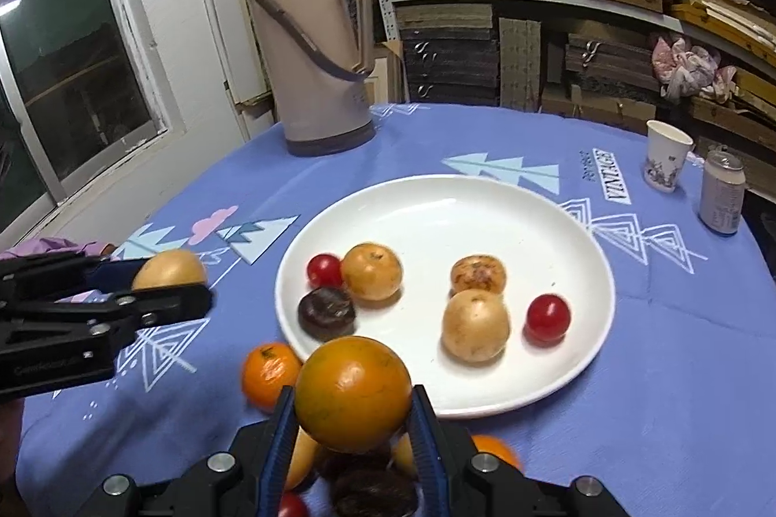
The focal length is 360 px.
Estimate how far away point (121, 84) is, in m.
1.015
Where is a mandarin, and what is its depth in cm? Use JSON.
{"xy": [270, 376], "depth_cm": 20.8}
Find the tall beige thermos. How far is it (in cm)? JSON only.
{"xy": [320, 43], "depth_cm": 40.8}
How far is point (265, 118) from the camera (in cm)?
155.9
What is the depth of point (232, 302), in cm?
31.8
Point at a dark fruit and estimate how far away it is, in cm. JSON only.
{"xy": [326, 313], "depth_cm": 23.9}
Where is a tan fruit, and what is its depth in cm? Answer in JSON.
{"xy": [169, 269], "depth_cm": 15.9}
